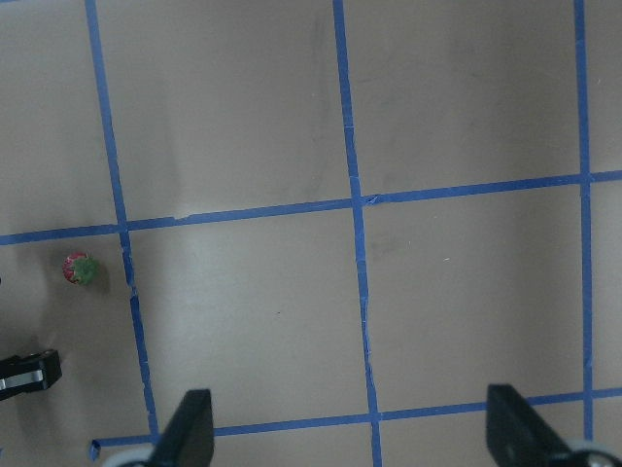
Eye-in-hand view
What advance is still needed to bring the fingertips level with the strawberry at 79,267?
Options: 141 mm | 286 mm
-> 286 mm
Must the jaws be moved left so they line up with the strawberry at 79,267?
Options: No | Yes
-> Yes
